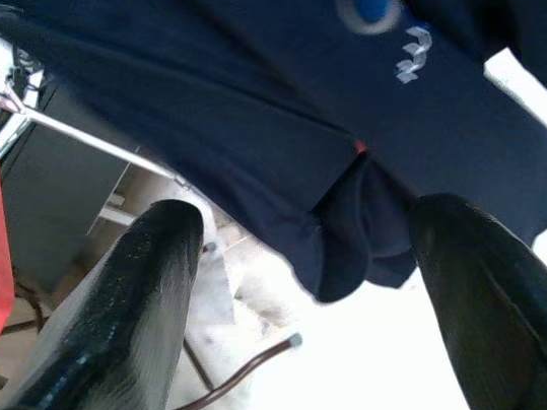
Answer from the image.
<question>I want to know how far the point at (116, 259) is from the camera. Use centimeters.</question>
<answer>It's about 7.0 centimeters away.</answer>
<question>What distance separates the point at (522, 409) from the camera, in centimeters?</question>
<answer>Estimated at 6.0 centimeters.</answer>
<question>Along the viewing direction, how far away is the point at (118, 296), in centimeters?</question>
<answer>The camera is 6.2 centimeters from the point at (118, 296).</answer>
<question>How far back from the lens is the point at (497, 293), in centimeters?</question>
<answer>The depth is 6.5 centimeters.</answer>
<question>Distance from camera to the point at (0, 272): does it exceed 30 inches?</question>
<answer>no</answer>
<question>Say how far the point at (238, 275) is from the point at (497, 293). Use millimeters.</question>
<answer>Roughly 1131 millimeters.</answer>
